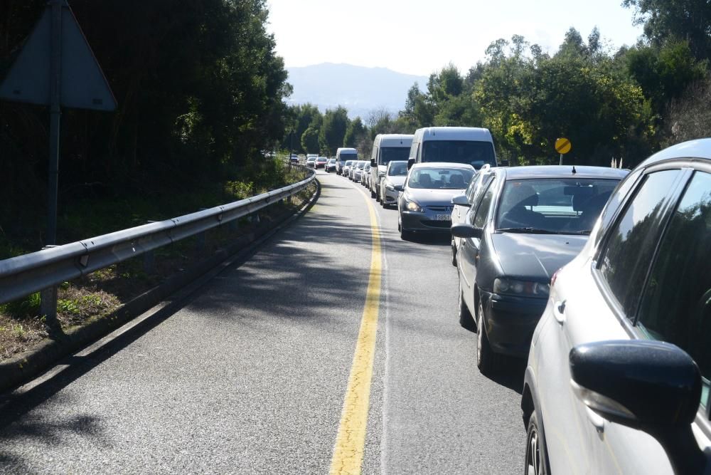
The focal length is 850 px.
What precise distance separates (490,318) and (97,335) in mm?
3439

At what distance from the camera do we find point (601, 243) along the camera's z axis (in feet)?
11.5

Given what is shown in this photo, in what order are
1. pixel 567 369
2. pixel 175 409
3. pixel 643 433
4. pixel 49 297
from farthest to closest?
pixel 49 297
pixel 175 409
pixel 567 369
pixel 643 433

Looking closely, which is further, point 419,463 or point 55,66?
point 55,66

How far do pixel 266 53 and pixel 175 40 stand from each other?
30167 mm

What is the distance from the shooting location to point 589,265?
11.5ft

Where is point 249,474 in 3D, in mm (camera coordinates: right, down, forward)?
(-530, 1188, 4262)

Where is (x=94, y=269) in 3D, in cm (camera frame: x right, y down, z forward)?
(-234, 29, 764)

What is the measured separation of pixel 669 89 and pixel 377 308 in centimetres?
6418

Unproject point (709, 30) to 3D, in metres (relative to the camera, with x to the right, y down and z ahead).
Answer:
(31.16, -18.16, 74.81)

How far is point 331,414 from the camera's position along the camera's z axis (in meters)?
5.30

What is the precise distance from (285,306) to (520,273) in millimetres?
3547

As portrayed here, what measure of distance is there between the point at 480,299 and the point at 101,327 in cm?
335

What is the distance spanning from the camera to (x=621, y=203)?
338 centimetres

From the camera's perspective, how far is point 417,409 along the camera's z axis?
544 cm

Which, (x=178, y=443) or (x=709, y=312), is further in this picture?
(x=178, y=443)

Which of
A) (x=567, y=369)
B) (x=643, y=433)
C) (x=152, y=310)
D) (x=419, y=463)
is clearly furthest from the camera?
(x=152, y=310)

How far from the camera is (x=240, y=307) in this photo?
8977 mm

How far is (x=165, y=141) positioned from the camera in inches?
874

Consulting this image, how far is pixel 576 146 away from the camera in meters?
61.1

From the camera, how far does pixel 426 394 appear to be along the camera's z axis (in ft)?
19.1

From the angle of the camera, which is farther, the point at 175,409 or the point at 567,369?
the point at 175,409

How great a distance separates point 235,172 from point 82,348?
26.6m
